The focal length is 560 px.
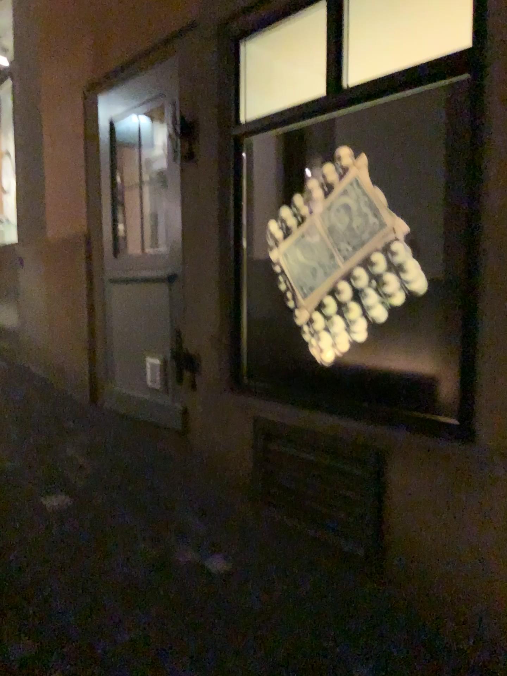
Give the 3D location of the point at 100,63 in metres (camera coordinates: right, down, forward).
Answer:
(-0.92, -1.62, 3.41)

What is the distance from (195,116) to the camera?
275 cm

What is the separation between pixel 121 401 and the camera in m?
3.46

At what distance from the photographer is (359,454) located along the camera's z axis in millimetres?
2039

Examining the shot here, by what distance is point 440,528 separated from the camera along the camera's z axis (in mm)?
1778

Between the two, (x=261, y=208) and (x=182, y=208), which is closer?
(x=261, y=208)

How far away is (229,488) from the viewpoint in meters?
2.60

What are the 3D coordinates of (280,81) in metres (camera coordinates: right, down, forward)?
(0.13, -1.16, 2.62)

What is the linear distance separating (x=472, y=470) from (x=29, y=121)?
4111 mm

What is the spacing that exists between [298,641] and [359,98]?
6.00ft

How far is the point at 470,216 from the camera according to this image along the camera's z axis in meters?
1.74

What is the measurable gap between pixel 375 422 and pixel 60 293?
2709 millimetres

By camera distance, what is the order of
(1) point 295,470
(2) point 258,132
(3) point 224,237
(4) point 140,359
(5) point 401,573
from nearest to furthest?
(5) point 401,573
(1) point 295,470
(2) point 258,132
(3) point 224,237
(4) point 140,359

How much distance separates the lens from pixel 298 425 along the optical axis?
2248 millimetres

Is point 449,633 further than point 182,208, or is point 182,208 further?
point 182,208

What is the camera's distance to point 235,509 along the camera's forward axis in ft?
8.26

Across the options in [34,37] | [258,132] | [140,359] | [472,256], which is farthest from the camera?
[34,37]

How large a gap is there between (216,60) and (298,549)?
220 centimetres

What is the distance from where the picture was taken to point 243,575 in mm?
2104

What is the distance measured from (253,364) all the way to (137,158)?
4.82ft

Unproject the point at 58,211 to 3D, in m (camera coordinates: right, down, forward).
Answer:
(-1.38, -0.85, 4.00)

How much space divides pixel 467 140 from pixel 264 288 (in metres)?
1.17

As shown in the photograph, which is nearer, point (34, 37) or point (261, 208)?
point (261, 208)
